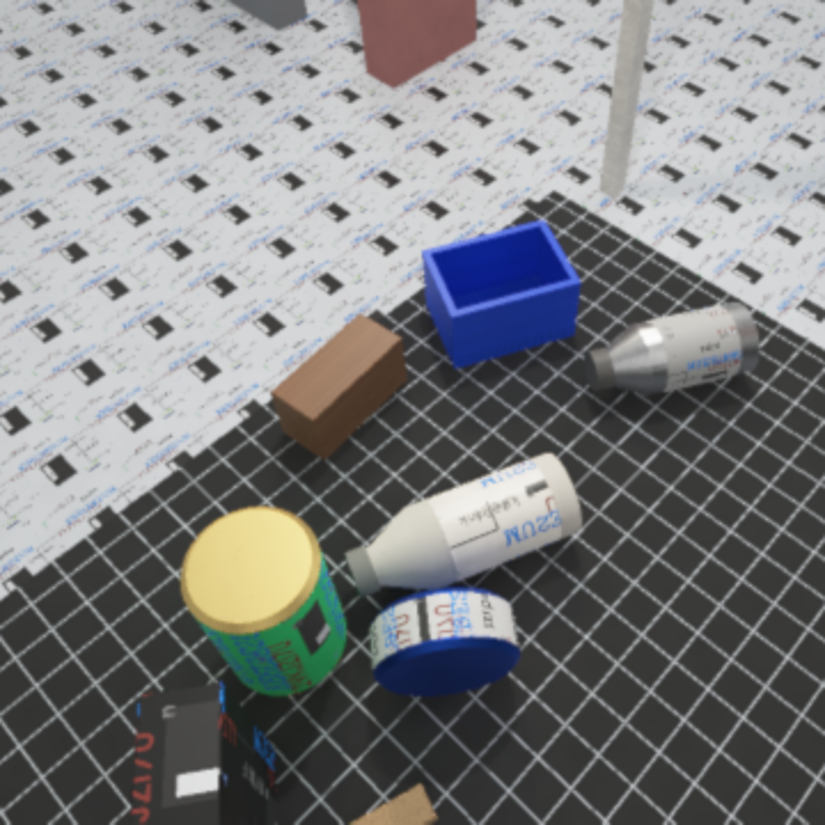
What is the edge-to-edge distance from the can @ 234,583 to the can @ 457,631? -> 0.022 metres
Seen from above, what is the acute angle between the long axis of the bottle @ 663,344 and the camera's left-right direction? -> 13 degrees
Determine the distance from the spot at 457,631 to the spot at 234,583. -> 0.120 metres
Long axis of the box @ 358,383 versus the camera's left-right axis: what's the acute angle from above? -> 50 degrees
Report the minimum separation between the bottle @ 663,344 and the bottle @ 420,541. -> 0.077 metres
